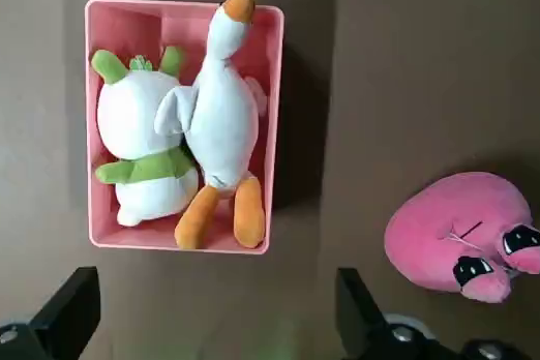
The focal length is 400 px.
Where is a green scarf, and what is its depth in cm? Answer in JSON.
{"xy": [171, 162], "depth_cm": 52.2}
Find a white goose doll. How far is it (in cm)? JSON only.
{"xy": [216, 111], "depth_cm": 50.7}
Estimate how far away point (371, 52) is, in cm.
58.1
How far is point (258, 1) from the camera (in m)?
0.57
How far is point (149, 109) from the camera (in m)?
0.49
